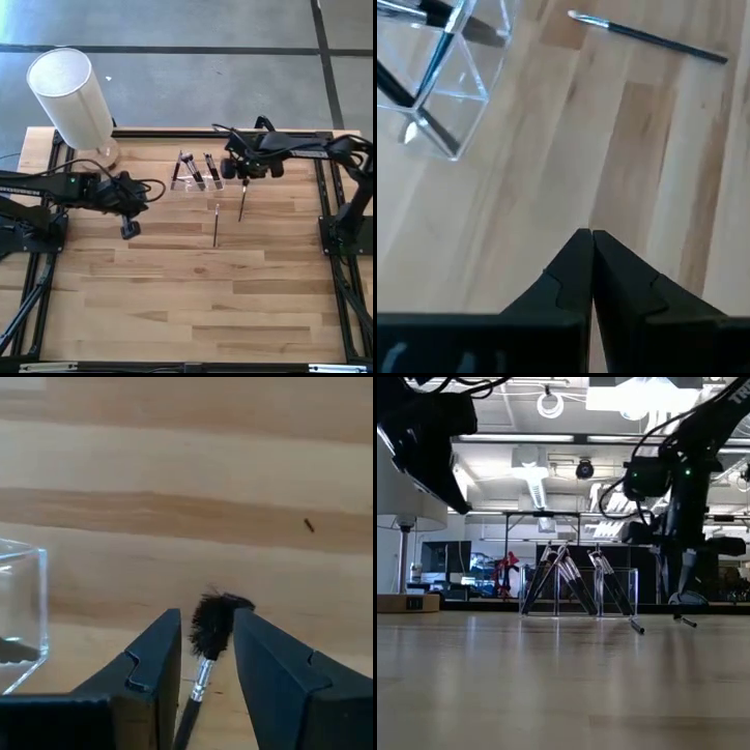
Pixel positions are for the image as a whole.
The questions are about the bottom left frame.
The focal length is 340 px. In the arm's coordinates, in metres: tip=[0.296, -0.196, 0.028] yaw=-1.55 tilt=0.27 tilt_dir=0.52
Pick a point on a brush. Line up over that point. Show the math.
Brush: at (212, 626)
Spot straight below the gripper: (216, 597)
Error right in the image ≈ -0.001 m
Error up in the image ≈ -0.012 m
Image right, in the arm's axes = (cos(yaw), sin(yaw)) = (cos(-1.55), sin(-1.55)) = (0.021, -1.000)
Image up, in the arm's axes = (-sin(yaw), cos(yaw)) = (1.000, 0.021)
Move = error right * image right + error up * image up = -0.001 * (0.021, -1.000) + (-0.012) * (1.000, 0.021) = (-0.012, 0.001) m
New position = tip + move = (0.296, -0.196) + (-0.012, 0.001) = (0.284, -0.195) m
Length of the move = sqrt((-0.012)^2 + 0.001^2) = 0.012 m
Lined up before the move (within 0.02 m)? 0.012 < 0.02, so yes
